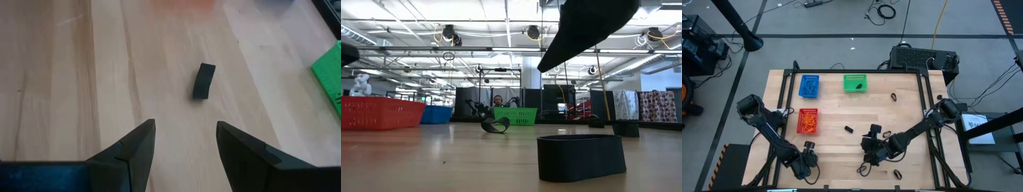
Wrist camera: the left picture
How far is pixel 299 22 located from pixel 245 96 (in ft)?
0.94

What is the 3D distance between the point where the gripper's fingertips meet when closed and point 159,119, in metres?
0.10

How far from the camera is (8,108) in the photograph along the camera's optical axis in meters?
0.17

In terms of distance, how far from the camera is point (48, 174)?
0.03 m

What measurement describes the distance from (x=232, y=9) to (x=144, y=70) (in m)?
0.24

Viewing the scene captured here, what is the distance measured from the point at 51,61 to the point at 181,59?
0.543 feet

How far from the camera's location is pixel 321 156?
256 mm

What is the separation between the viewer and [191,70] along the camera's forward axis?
25.2cm

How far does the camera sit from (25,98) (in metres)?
0.18

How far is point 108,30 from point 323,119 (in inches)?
14.67

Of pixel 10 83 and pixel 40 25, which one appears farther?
pixel 40 25

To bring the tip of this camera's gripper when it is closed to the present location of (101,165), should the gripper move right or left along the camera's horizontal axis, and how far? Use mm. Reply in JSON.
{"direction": "left", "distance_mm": 27}

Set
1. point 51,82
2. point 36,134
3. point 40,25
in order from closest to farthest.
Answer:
point 36,134 < point 51,82 < point 40,25

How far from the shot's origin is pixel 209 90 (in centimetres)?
24.6

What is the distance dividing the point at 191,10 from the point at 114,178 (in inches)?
12.39

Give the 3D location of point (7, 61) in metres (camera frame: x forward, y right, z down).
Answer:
(0.185, -0.178, -0.039)

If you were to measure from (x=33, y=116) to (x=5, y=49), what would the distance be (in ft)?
0.28

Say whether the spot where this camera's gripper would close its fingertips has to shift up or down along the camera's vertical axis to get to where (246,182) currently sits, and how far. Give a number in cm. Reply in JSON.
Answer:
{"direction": "down", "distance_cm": 1.7}

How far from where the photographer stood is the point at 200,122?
222 millimetres

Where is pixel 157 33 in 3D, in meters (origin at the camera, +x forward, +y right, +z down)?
(0.261, -0.021, -0.096)

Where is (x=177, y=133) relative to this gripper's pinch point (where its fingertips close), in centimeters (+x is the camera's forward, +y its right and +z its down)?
(9.9, -0.3, 2.5)

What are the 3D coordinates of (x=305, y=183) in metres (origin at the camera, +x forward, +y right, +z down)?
(0.045, 0.035, 0.023)

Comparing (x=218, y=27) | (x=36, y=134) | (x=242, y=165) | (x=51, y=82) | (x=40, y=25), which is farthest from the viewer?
(x=218, y=27)

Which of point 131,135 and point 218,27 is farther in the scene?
point 218,27

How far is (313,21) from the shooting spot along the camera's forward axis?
1.364ft

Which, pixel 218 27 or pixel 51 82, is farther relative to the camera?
pixel 218 27

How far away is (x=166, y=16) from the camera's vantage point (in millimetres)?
281
